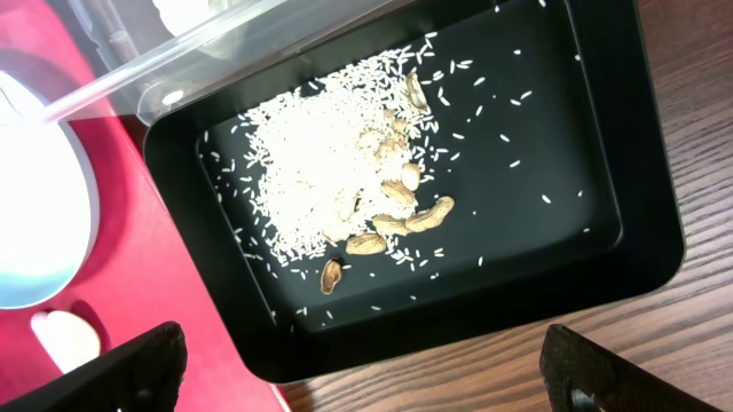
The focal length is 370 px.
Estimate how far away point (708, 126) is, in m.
0.213
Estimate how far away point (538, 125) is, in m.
0.222
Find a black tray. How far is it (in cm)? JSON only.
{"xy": [558, 269], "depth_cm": 24.1}
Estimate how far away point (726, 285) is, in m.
0.233
